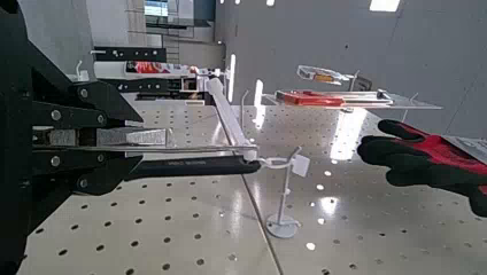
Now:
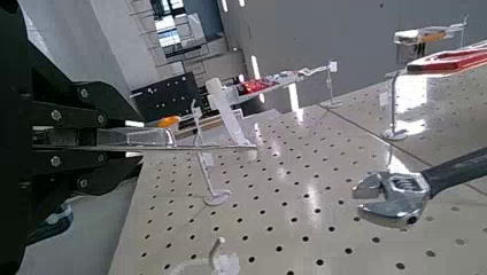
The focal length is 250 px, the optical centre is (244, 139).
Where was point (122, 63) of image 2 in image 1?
[93, 14]
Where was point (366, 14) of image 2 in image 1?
[334, 50]
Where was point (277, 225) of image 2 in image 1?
hidden
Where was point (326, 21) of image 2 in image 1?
[302, 44]
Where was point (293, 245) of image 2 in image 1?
[67, 208]
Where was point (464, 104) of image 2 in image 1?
[316, 140]
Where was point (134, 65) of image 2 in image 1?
[107, 22]
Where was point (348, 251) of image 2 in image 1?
[108, 224]
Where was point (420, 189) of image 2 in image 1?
hidden
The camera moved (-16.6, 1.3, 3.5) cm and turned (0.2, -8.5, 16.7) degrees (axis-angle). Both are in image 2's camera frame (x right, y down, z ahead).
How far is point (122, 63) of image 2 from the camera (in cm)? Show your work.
Match in image 1: (93, 14)
Lens distortion: small
Without the rotation = (93, 14) rotated by (-0.2, 8.5, -16.7) degrees = (113, 65)
Parallax in x = 113 - 122 = -9 px, too small to triangulate
Estimated depth ≈ 408.9 cm
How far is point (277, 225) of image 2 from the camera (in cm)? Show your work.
Match in image 1: hidden, so can't triangulate
Estimated depth ≈ 27.5 cm
